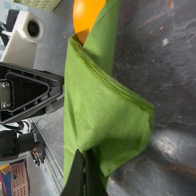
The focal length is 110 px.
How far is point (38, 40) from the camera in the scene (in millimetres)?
155

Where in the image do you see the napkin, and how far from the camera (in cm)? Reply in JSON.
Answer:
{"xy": [96, 104], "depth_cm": 8.1}

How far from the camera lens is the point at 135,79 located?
109 mm

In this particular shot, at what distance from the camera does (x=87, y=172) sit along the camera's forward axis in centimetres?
6.9

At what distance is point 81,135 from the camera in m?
0.084

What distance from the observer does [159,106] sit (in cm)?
9.6

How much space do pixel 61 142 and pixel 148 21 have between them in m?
0.251

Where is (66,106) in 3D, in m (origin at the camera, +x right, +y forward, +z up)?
(-0.031, 0.101, -0.007)

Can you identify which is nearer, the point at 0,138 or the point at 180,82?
the point at 180,82

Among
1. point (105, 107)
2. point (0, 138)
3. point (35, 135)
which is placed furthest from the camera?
point (35, 135)

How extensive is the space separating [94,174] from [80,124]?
0.033 metres

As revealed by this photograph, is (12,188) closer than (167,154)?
No

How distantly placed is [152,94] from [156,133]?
1.22 inches

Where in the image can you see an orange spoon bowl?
(85,16)

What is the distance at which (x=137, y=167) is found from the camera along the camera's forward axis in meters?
0.113

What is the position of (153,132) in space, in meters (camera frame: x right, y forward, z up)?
(0.046, 0.100, -0.027)

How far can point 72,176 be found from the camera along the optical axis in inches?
2.58

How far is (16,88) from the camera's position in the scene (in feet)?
0.398

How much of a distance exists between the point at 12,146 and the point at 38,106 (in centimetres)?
33.1
